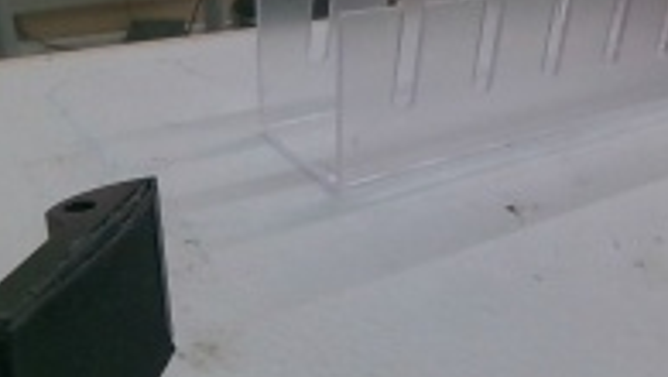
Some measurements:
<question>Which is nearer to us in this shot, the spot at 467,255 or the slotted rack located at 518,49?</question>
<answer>the spot at 467,255</answer>
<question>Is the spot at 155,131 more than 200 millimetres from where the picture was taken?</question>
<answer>yep</answer>
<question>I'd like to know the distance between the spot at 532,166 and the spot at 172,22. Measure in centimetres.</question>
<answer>228.1 centimetres</answer>
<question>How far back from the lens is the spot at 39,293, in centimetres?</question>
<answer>7.2 centimetres</answer>
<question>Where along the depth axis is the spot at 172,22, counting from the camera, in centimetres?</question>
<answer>244.2 centimetres</answer>
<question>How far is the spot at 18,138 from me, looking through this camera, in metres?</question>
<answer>0.318 metres</answer>
